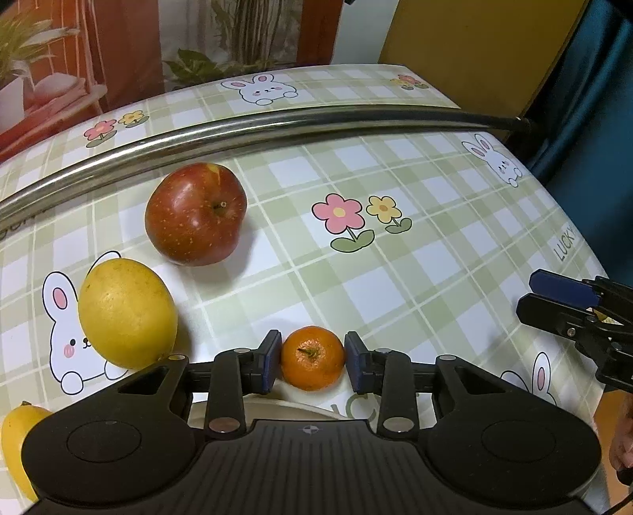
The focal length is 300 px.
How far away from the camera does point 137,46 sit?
12.93 inches

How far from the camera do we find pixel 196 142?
212 millimetres

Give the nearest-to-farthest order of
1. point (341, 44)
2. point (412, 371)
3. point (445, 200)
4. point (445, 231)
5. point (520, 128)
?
point (412, 371) → point (445, 231) → point (445, 200) → point (520, 128) → point (341, 44)

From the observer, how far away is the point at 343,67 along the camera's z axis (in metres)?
0.396

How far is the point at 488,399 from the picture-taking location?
0.062m

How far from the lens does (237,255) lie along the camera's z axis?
0.192m

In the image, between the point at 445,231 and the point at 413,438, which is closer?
the point at 413,438

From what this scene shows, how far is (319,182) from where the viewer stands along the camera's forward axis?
23.9 cm

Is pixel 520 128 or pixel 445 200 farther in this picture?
pixel 520 128

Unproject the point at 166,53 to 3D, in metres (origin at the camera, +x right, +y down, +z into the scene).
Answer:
(-0.264, -0.380, 0.377)

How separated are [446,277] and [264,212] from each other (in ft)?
0.486

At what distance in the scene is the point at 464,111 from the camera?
0.340 meters

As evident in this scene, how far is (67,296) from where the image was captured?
14.8 cm

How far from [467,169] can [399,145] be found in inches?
3.45

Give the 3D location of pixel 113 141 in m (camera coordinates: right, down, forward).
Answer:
(-0.204, -0.126, 0.229)

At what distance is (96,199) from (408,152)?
0.995 feet

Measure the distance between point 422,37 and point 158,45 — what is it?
0.479 meters

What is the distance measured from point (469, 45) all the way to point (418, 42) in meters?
0.098

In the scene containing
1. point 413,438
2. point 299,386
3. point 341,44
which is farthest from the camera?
point 341,44

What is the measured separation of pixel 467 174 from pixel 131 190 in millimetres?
339

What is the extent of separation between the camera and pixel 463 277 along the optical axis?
217mm

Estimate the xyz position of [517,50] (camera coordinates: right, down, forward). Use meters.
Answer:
(0.368, -0.388, 0.325)

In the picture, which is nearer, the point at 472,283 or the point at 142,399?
the point at 142,399
